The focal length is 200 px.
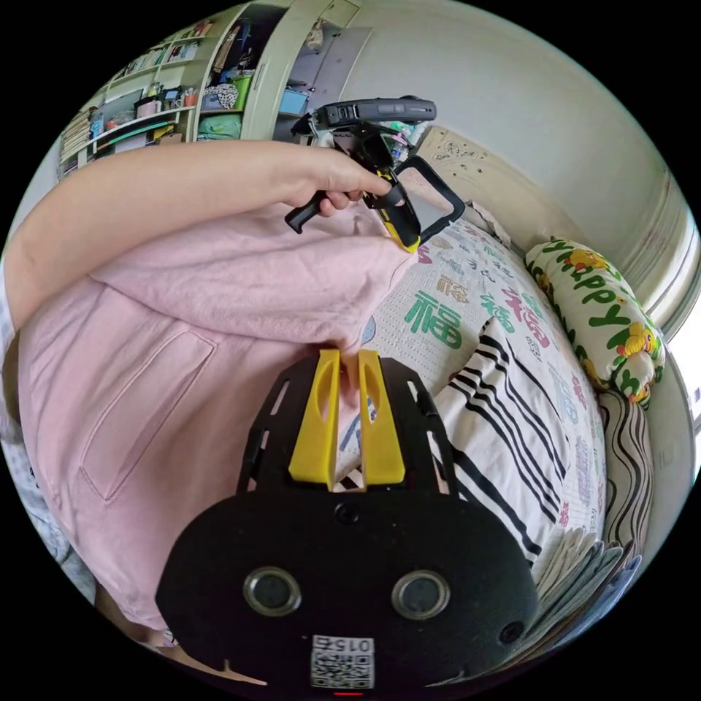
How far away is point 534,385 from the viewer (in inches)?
10.67

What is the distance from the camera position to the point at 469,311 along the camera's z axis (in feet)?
1.225

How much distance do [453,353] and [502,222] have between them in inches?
76.73

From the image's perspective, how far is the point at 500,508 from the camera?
155 mm

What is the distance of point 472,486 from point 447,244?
0.720 m

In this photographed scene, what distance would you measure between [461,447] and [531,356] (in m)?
0.376

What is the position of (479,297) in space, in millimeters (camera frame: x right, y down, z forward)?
(310, -134, 429)

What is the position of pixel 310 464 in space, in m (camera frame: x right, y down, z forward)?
(-0.013, 0.037, 0.061)

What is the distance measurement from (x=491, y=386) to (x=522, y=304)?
577mm

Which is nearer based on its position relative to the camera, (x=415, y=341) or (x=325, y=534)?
(x=325, y=534)

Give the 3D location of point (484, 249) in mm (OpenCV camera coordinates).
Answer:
(676, -525, 833)

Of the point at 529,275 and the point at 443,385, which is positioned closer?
the point at 443,385

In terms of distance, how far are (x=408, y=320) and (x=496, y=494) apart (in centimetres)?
26.1

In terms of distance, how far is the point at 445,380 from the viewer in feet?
0.838

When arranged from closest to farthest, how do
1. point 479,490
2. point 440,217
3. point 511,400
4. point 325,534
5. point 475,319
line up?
point 325,534 → point 479,490 → point 511,400 → point 475,319 → point 440,217

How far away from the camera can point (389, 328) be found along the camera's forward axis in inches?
10.91

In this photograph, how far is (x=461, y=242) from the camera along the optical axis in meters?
0.723

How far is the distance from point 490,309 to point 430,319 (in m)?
0.225

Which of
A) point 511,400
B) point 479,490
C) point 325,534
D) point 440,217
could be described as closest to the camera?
point 325,534

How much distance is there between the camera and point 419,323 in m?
0.304

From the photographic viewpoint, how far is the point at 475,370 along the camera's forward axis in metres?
0.244

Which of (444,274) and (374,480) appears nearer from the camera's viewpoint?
(374,480)

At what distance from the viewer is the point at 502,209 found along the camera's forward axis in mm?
1242
